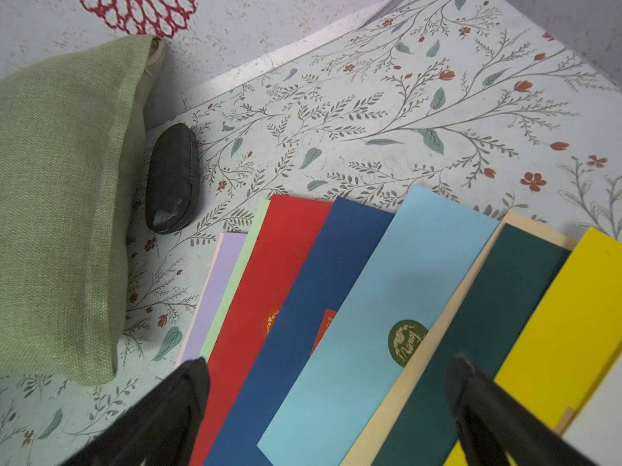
(1) need distance the point at 378,410 to the sealed envelopes at 360,302
(in m)
Solution: I'd say 0.069 metres.
(2) How far does the camera sit from the point at 105,280? (in m)
Solution: 0.244 metres.
(3) Does the gap between the lens and the sealed envelopes at 360,302 exceed 0.5 metres? (Y/N)
Solution: N
(4) Guess how far the point at 210,435 is from the lens. (in m)
Solution: Somewhere near 0.207 metres.
